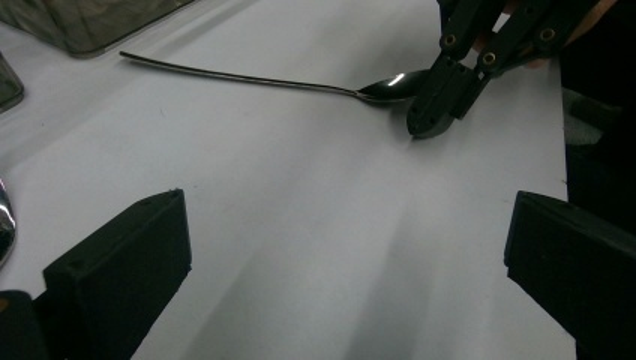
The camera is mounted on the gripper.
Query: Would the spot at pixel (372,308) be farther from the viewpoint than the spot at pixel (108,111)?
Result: No
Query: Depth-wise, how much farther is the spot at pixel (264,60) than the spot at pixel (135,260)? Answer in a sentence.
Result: It's 13.7 cm farther away.
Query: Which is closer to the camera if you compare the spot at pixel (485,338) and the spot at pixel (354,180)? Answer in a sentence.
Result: The spot at pixel (485,338) sits closer.
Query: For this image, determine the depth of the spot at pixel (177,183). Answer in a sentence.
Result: I'd estimate 14.1 cm.
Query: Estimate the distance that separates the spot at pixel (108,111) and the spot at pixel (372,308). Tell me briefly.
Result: 15.2 cm
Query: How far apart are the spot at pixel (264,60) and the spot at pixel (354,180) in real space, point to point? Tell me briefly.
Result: roughly 10.2 cm
